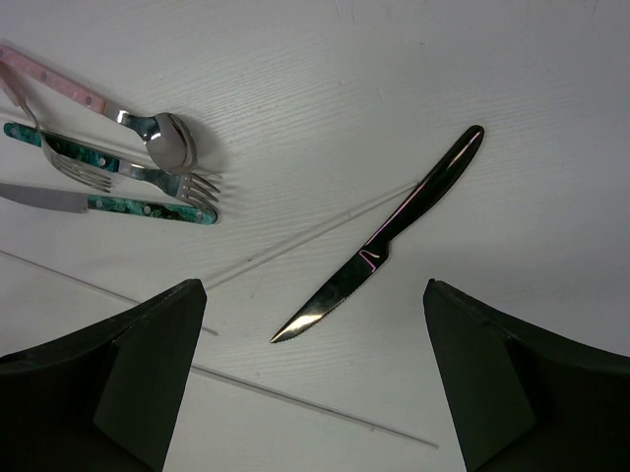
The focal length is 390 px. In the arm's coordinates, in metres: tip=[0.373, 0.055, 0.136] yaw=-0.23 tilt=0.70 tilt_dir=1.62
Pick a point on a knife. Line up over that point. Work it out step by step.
Knife: at (451, 166)
Going straight down, the gripper lands at: (357, 229)
Offset right in the image ≈ 0.061 m
Offset up in the image ≈ 0.044 m
Image right, in the arm's axes = (cos(yaw), sin(yaw)) = (cos(-0.23), sin(-0.23)) = (0.974, -0.228)
Image up, in the arm's axes = (-sin(yaw), cos(yaw)) = (0.228, 0.974)
Move = offset right * image right + offset up * image up = 0.061 * (0.974, -0.228) + 0.044 * (0.228, 0.974) = (0.069, 0.029) m
New position = tip + move = (0.373, 0.055) + (0.069, 0.029) = (0.442, 0.084) m
Length of the move = sqrt(0.069^2 + 0.029^2) = 0.075 m
Lined up already (within 0.02 m)? 0.075 >= 0.02, so no
